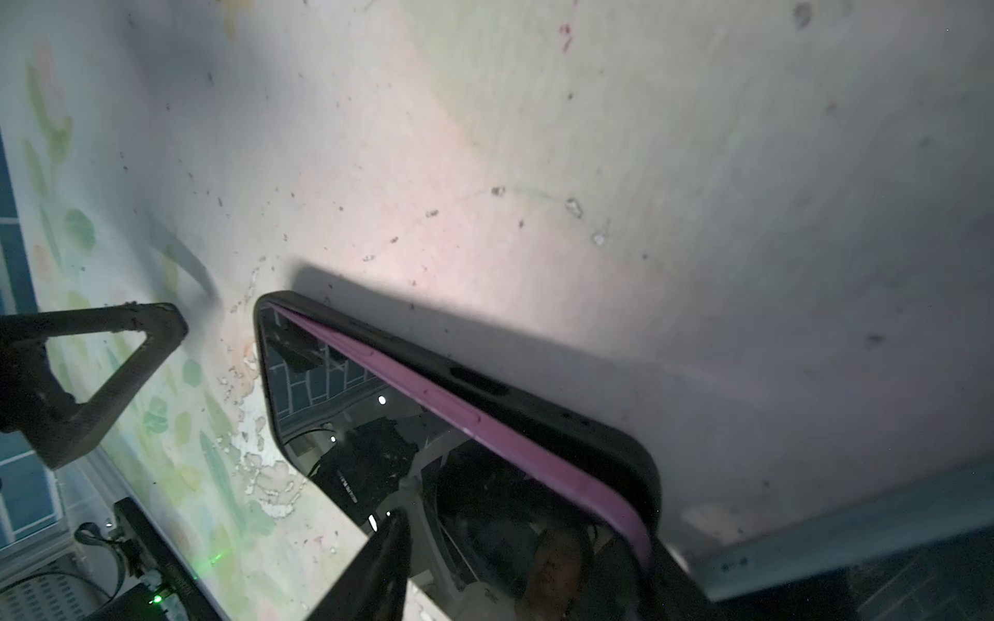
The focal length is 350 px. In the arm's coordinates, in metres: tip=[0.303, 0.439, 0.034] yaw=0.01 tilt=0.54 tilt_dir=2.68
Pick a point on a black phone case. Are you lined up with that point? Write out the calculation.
Black phone case: at (542, 397)
Spot straight below the gripper: (503, 521)
Offset right in the image ≈ 0.004 m
Offset up in the image ≈ 0.029 m
Image right, in the arm's axes = (cos(yaw), sin(yaw)) = (cos(0.01), sin(0.01)) = (1.000, 0.010)
Image up, in the arm's axes = (-sin(yaw), cos(yaw)) = (-0.010, 1.000)
Move = offset right × image right + offset up × image up = 0.004 × (1.000, 0.010) + 0.029 × (-0.010, 1.000) = (0.004, 0.029) m
Goal = tip + move = (0.303, 0.439) + (0.004, 0.029) = (0.307, 0.468) m
Distance to move = √(0.004² + 0.029²) = 0.029 m
Lined up (within 0.02 m)? 0.029 ≥ 0.02, so no
